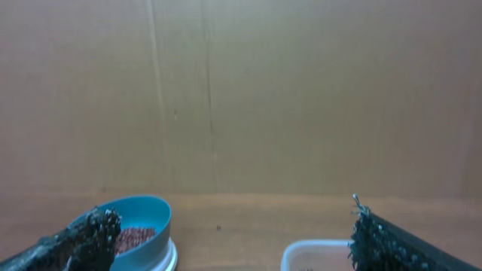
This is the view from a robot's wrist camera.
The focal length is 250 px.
How far is the bowl at 143,210 laterally from where the fingertips are? Answer in mm. Roughly is fine.
Answer: 186 to the left
what's the forward distance to the bowl at 143,210 from the fingertips along the approach axis
Answer in mm. Roughly is fine.
Answer: 293
